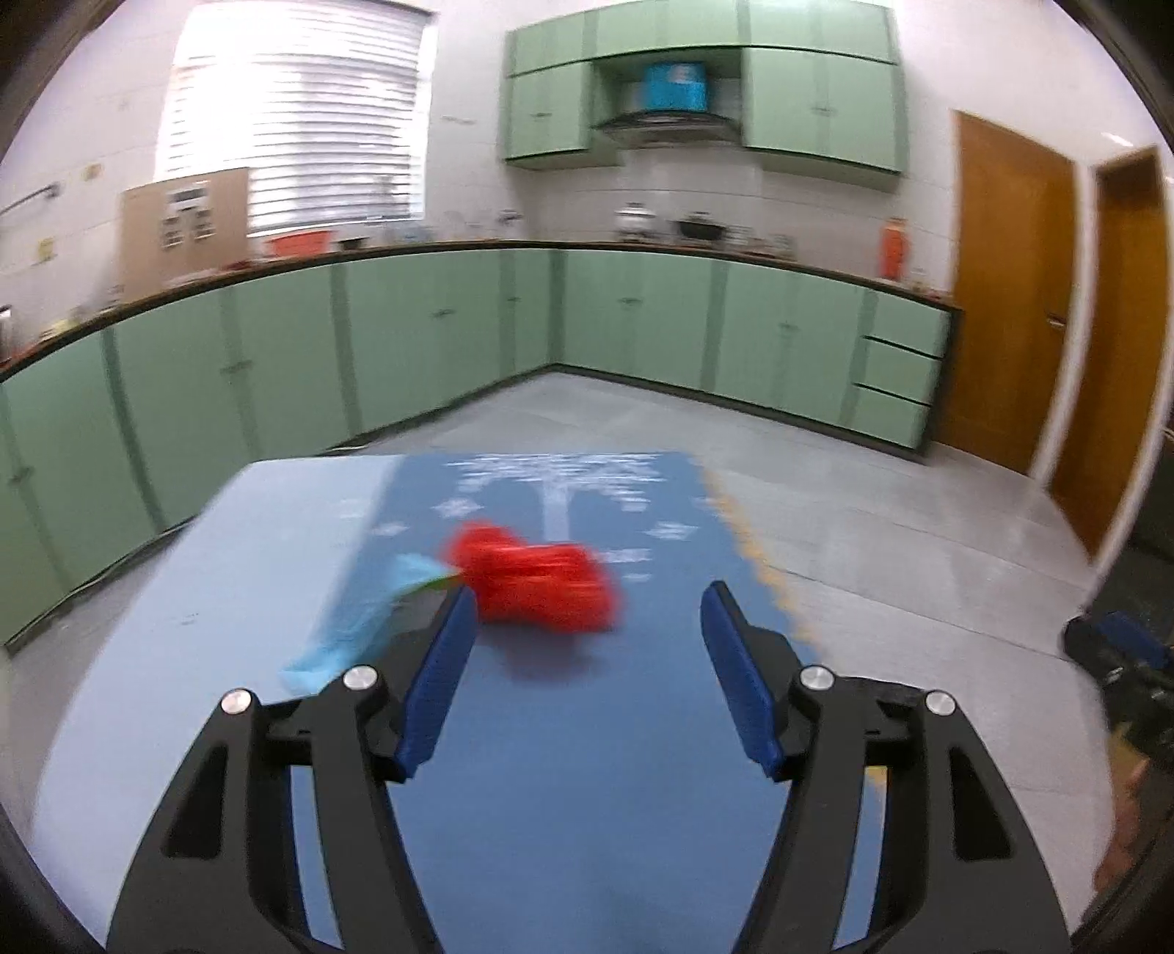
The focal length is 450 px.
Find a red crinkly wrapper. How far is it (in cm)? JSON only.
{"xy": [539, 583], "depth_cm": 23.5}
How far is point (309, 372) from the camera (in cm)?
134.7
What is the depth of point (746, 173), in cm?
206.0
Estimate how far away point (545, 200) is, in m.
2.764
